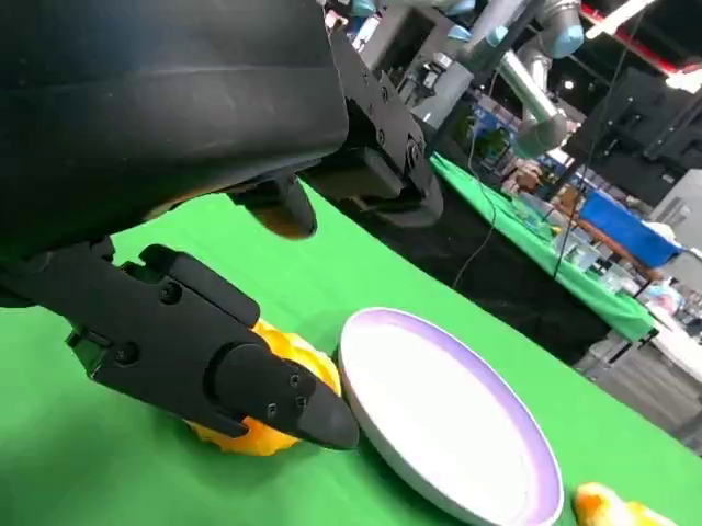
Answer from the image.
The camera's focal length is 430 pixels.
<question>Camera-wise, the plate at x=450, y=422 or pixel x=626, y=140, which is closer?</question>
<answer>The plate at x=450, y=422</answer>
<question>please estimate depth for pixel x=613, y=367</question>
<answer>1.05 m</answer>
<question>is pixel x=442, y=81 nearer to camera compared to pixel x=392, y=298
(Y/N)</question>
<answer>N</answer>
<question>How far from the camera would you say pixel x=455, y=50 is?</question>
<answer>1.59 m</answer>
